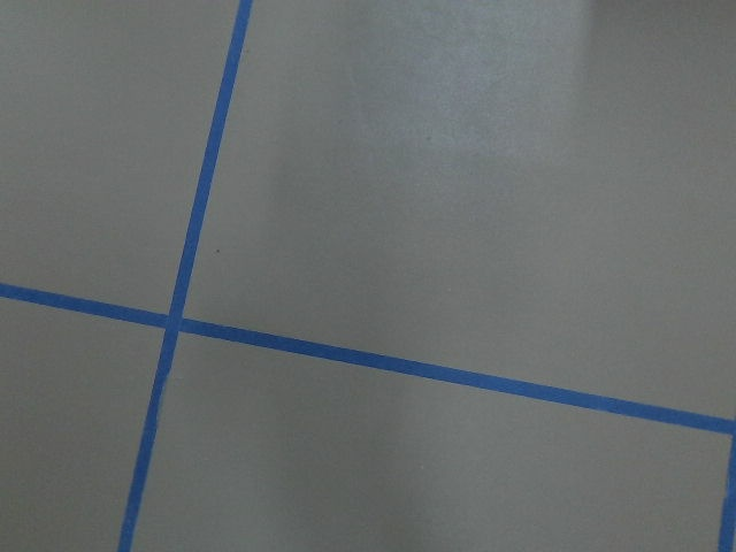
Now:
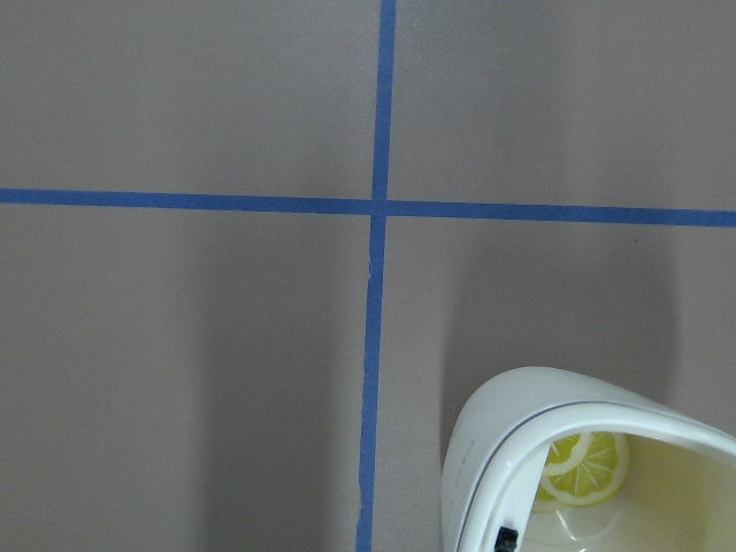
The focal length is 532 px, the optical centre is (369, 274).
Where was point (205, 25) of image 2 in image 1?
[589, 230]
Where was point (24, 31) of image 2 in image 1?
[410, 206]
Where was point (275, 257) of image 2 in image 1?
[634, 462]
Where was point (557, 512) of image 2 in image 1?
out of view
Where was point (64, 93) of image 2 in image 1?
[443, 271]
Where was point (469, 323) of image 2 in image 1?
out of view
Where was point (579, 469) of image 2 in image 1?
out of view
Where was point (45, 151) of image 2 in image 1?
[416, 323]
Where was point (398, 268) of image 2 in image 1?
out of view
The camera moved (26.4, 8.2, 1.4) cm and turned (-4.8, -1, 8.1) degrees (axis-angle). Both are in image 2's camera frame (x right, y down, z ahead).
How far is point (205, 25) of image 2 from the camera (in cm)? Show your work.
Same point in image 1: (589, 230)
Lens distortion: small
With the camera's turn undone = (589, 230) rotated by (4.8, 1, -8.1) degrees = (591, 152)
Shift in x = 591 − 205 = 386 px
Pixels from centre = 591 − 369 = 222 px
Depth = (focal length × move right − pixels from centre × move ahead) / shift = (532 × 26.4 − 222 × 1.4) / 386 = (14044.8 − 310.8) / 386 = 13734 / 386 = 35.6 cm
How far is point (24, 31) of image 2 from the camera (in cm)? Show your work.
Same point in image 1: (410, 206)
Lens distortion: small
With the camera's turn undone = (410, 206) rotated by (4.8, 1, -8.1) degrees = (407, 154)
Shift in x = 407 − 24 = 383 px
Pixels from centre = 407 − 369 = 38 px
Depth = (focal length × move right − pixels from centre × move ahead) / shift = (532 × 26.4 − 38 × 1.4) / 383 = (14044.8 − 53.2) / 383 = 13991.6 / 383 = 36.5 cm
